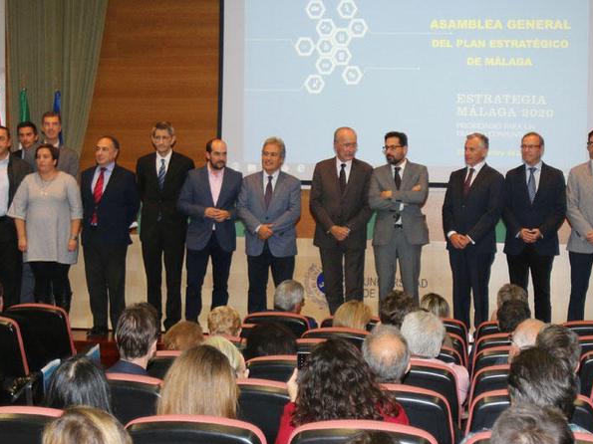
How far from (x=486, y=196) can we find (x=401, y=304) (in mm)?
2401

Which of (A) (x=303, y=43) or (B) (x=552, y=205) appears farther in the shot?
(A) (x=303, y=43)

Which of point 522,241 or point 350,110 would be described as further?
point 350,110

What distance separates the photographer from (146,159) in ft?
23.7

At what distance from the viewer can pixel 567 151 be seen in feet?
25.7

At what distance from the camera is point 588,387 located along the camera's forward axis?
412cm

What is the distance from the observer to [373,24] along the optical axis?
818 centimetres

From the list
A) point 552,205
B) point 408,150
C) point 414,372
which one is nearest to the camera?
point 414,372

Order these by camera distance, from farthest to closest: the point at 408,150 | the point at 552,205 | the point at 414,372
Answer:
the point at 408,150
the point at 552,205
the point at 414,372

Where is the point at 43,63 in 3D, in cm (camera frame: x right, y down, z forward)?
(-243, -153, 887)

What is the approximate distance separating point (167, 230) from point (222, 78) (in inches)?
77.1

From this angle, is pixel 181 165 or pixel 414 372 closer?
pixel 414 372

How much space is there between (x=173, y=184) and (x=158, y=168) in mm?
180

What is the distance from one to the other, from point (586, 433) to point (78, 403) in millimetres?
1499

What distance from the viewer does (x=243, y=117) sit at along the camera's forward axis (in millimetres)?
8425

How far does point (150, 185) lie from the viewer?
7175 millimetres

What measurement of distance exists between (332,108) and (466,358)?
3.90 meters

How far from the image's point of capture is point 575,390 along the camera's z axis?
2.81 m

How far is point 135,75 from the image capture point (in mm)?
8785

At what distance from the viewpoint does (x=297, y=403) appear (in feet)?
9.50

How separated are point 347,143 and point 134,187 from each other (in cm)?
169

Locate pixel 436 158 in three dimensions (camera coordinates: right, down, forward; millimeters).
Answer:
(1249, -567, 8088)

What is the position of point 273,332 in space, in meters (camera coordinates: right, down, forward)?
(-0.10, 0.48, 3.99)
